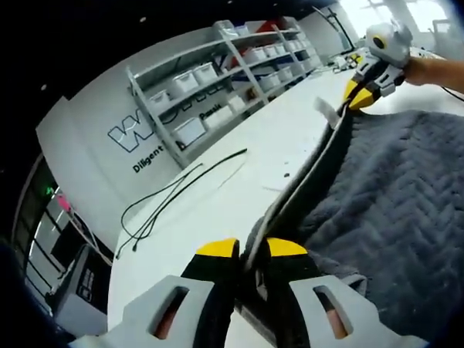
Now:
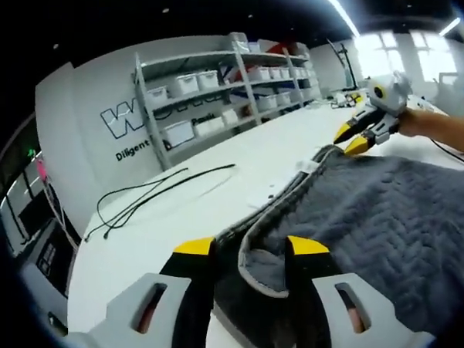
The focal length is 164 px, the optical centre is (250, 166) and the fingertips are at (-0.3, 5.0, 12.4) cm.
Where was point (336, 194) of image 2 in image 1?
[354, 161]
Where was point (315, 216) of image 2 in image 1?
[334, 190]
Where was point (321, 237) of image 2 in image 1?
[344, 213]
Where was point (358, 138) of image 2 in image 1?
[363, 92]
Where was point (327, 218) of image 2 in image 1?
[348, 190]
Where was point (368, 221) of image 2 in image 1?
[393, 185]
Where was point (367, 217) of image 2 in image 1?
[391, 182]
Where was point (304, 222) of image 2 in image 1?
[325, 199]
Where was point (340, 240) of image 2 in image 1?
[365, 212]
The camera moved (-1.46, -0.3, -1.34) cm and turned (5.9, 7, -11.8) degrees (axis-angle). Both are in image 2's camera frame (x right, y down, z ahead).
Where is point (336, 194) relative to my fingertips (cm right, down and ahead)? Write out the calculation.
In image 1: (354, 161)
Lens distortion: too large to triangulate
Estimated depth ≈ 19.3 cm
Right of the camera ≈ 11.4 cm
Down from the camera ≈ 3.7 cm
From the fingertips = (right, down, depth) - fingertips = (11.4, 3.7, 19.3) - (-0.3, 5.0, 12.4) = (11.7, -1.3, 6.9) cm
Between the fingers? no
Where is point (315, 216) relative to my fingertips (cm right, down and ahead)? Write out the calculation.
In image 1: (334, 190)
Lens distortion: too large to triangulate
Estimated depth ≈ 17.5 cm
Right of the camera ≈ 7.6 cm
Down from the camera ≈ 5.8 cm
From the fingertips = (right, down, depth) - fingertips = (7.6, 5.8, 17.5) - (-0.3, 5.0, 12.4) = (7.9, 0.8, 5.1) cm
Between the fingers? no
